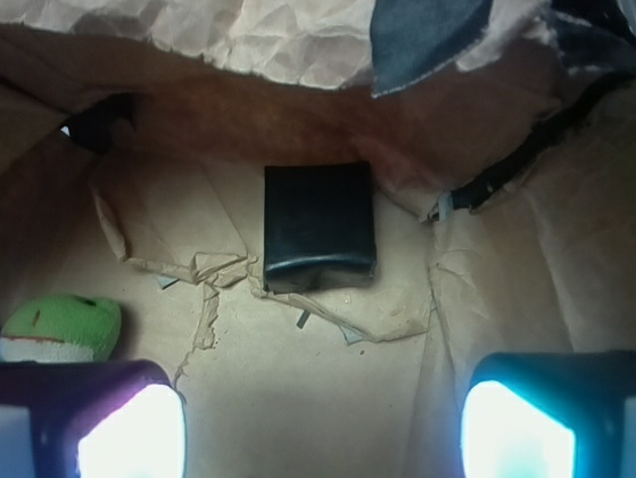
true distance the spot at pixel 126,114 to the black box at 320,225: 3.7 inches.
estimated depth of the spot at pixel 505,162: 4.1 inches.
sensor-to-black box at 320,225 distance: 5.5 inches.
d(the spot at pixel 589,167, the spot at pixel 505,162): 1.2 inches.
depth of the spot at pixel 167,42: 2.7 inches.
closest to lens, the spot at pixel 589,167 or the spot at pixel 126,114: The spot at pixel 589,167.
